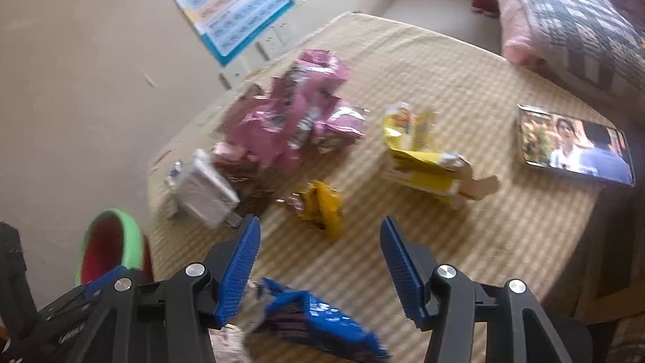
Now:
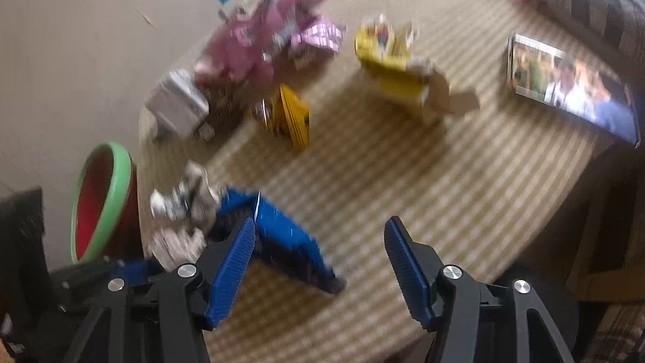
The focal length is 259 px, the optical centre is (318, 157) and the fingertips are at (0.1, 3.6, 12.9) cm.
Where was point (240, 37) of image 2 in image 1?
[263, 121]
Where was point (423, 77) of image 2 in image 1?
[452, 168]
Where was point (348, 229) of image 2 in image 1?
[389, 310]
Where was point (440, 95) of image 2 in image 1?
[467, 184]
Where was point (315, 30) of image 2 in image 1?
[339, 115]
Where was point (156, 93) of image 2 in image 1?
[183, 183]
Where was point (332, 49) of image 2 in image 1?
[357, 135]
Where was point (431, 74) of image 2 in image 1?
[460, 166]
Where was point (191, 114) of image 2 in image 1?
[221, 205]
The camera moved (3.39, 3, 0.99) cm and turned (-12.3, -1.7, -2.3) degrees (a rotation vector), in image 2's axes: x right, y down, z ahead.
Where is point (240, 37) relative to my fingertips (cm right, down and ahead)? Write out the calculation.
Same point in image 1: (263, 121)
Lens distortion: too large to triangulate
Depth ≈ 22.1 cm
Right of the camera ≈ -7.5 cm
Down from the camera ≈ -11.6 cm
Offset = (right, down, depth) - fingertips = (-7.5, -11.6, 22.1) - (0.1, 3.6, 12.9) = (-7.6, -15.2, 9.2) cm
If I closed now, would that point be between the fingertips? no
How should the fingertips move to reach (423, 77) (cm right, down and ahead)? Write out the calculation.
Same point in image 1: (452, 168)
Lens distortion: too large to triangulate
Depth ≈ 15.2 cm
Right of the camera ≈ 6.9 cm
Down from the camera ≈ -5.2 cm
Offset = (right, down, depth) - fingertips = (6.9, -5.2, 15.2) - (0.1, 3.6, 12.9) = (6.8, -8.8, 2.3) cm
If I closed now, would that point be between the fingertips? no
